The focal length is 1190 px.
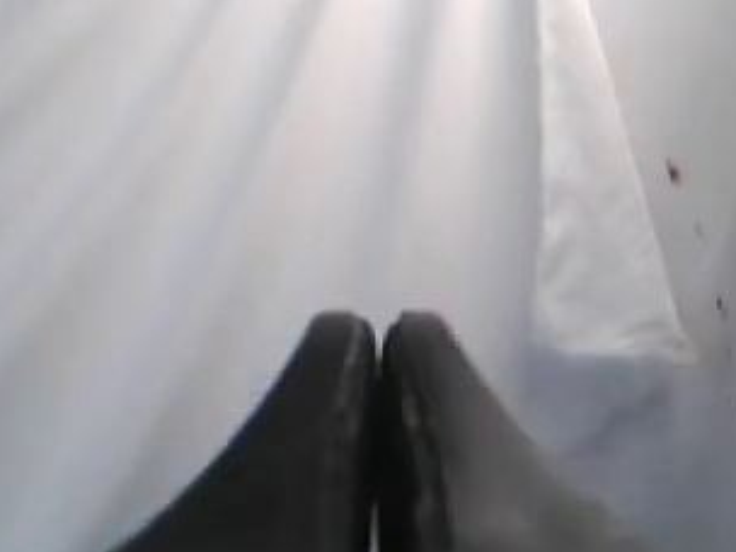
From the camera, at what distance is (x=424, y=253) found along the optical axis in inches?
48.21

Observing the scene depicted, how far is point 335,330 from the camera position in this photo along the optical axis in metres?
0.117

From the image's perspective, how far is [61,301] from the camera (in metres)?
1.276

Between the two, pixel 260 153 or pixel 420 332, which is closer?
pixel 420 332

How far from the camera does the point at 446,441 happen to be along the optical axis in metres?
0.091

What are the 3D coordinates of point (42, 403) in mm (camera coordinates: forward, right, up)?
(1278, -341, -131)

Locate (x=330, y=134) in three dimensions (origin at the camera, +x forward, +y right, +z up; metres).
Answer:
(1.234, -0.039, 0.147)

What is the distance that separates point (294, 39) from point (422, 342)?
1155mm

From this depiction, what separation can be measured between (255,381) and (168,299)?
0.412 feet

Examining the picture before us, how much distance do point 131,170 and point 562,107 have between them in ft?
1.510

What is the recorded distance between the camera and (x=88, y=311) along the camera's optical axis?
1.271 meters

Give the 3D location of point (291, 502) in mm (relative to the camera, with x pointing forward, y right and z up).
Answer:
(82, -5, -15)

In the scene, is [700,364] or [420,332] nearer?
[420,332]

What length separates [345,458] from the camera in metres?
0.089

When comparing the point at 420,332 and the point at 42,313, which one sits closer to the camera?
the point at 420,332

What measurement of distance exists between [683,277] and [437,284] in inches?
9.66

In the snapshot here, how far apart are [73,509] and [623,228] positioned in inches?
24.84

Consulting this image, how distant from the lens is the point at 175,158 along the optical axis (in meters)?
1.263

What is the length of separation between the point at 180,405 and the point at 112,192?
23.6 centimetres

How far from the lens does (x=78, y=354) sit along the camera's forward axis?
4.176 ft

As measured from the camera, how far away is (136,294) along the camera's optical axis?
1264 millimetres
